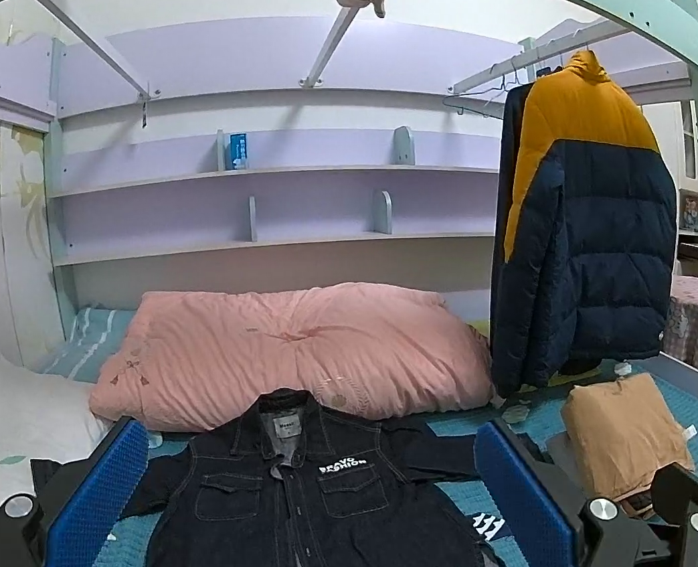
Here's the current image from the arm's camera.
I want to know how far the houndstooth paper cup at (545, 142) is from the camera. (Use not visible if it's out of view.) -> not visible
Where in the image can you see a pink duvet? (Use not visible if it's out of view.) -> (292, 350)
